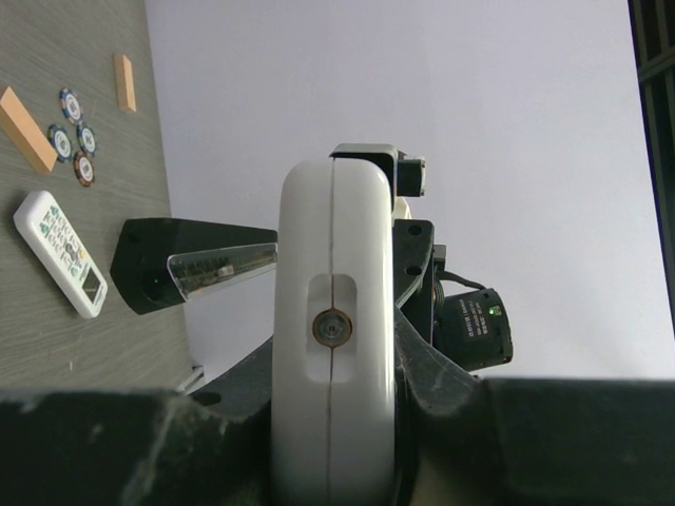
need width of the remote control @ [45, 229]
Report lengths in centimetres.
4.1 cm.
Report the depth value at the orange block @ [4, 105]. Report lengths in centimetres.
37.5 cm.
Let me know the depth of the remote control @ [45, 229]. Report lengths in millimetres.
392 mm.
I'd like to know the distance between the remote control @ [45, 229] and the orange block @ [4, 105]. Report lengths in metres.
0.106 m.
